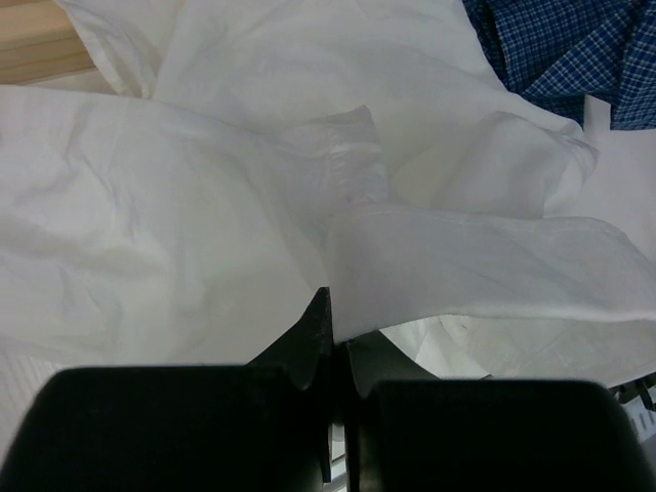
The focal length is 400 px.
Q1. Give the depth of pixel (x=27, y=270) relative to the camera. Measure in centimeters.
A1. I'd say 23.0 centimeters.

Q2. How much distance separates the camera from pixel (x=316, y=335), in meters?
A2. I'd say 0.099 meters.

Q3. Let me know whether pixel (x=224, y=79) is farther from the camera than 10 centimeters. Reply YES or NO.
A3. YES

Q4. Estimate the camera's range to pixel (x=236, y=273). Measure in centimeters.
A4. About 26.7 centimeters.

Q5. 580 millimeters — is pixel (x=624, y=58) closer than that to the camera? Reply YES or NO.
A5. YES

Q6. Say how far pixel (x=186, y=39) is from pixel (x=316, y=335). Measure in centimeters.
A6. It's about 19.5 centimeters.

